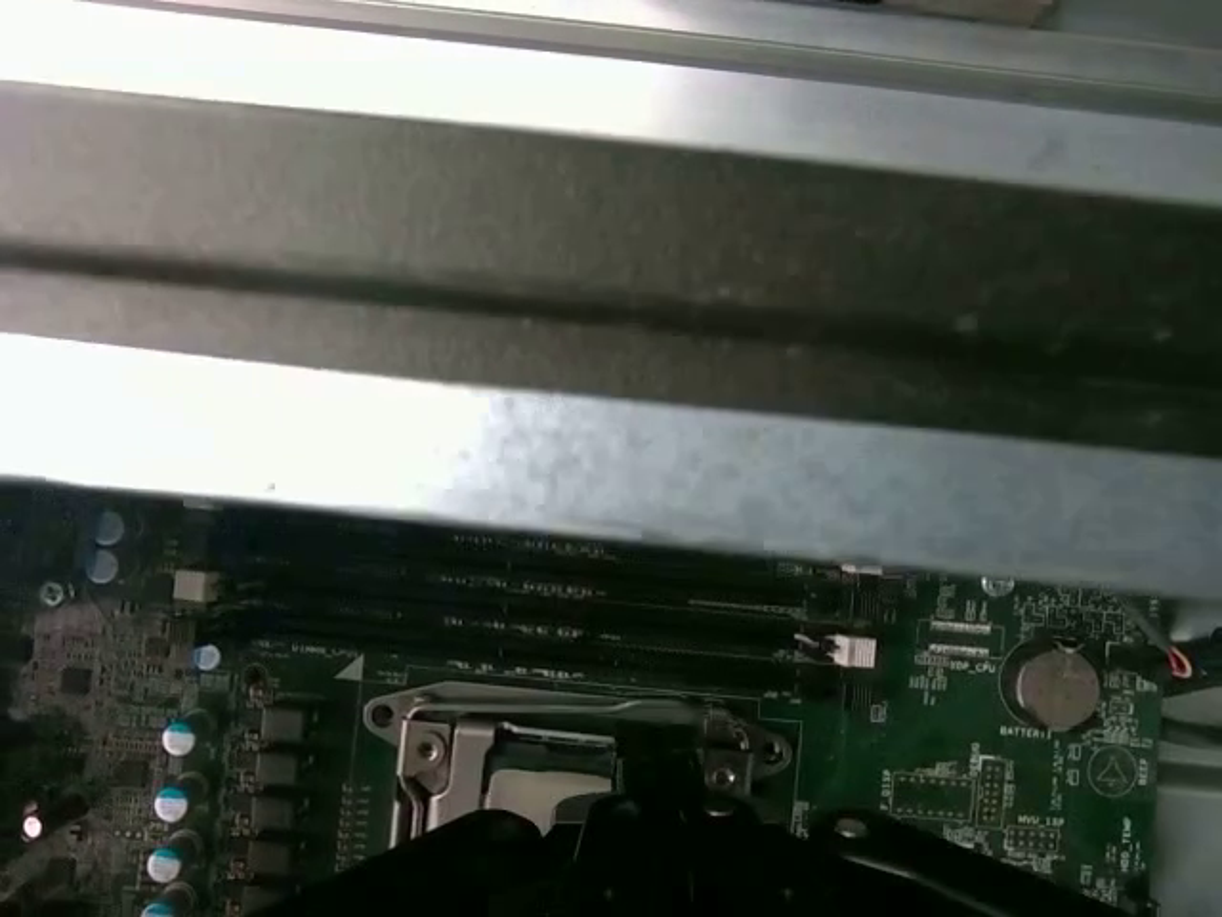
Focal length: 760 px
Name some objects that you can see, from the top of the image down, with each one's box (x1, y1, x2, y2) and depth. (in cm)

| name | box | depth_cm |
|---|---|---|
| silver metal bar | [0, 0, 1222, 206] | 21.0 |
| silver metal bar | [0, 336, 1222, 598] | 3.5 |
| green computer motherboard | [0, 495, 1161, 917] | 18.1 |
| blue-topped capacitor | [94, 510, 126, 548] | 17.4 |
| black memory slot | [212, 516, 800, 590] | 17.5 |
| blue-topped capacitor | [84, 548, 120, 586] | 17.3 |
| black memory slot | [220, 554, 811, 608] | 18.2 |
| black memory slot | [246, 564, 810, 621] | 18.1 |
| black memory slot | [202, 609, 838, 693] | 18.1 |
| blue-topped capacitor | [191, 644, 221, 672] | 17.2 |
| blue-topped capacitor | [160, 709, 216, 758] | 17.1 |
| blue-topped capacitor | [153, 772, 210, 823] | 17.1 |
| blue-topped capacitor | [147, 829, 202, 885] | 17.0 |

